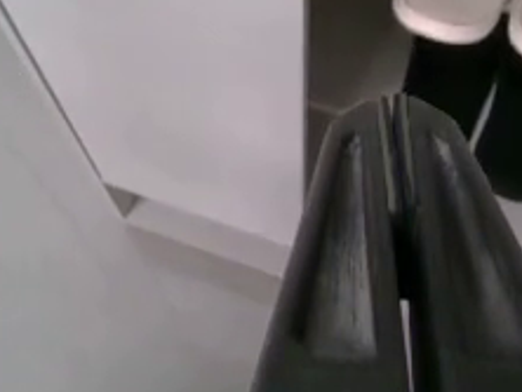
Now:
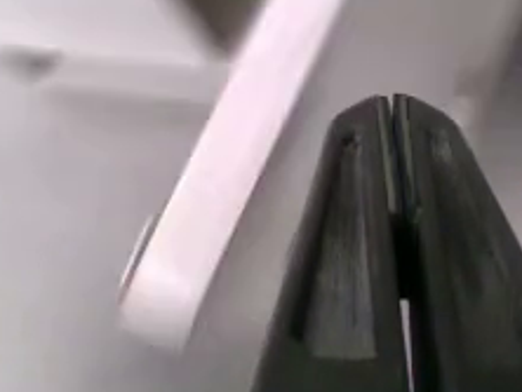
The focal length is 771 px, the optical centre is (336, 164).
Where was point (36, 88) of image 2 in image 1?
[121, 221]
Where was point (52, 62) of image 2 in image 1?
[142, 202]
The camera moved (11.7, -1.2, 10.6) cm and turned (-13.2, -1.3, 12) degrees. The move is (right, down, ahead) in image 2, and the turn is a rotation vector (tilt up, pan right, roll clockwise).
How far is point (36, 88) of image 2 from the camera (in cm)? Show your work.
In image 1: (121, 221)
Lens distortion: small
Without the rotation = (121, 221) rotated by (13.2, 1.3, -12) degrees = (137, 86)
Parallax in x = 137 - 36 = 101 px
Pixels from centre = 137 - 336 = -199 px
Depth = (focal length · move right - pixels from centre · move ahead) / parallax = (771 · 11.7 - (-199) · 10.6) / 101 = (9020.7 - (-2109.4)) / 101 = 11130.1 / 101 = 110.2 cm
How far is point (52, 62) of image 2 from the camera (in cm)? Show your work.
In image 1: (142, 202)
Lens distortion: small
Without the rotation = (142, 202) rotated by (13.2, 1.3, -12) degrees = (152, 63)
Parallax in x = 152 - 52 = 100 px
Pixels from centre = 152 - 336 = -184 px
Depth = (focal length · move right - pixels from centre · move ahead) / parallax = (771 · 11.7 - (-184) · 10.6) / 100 = (9020.7 - (-1950.4)) / 100 = 10971.1 / 100 = 109.7 cm
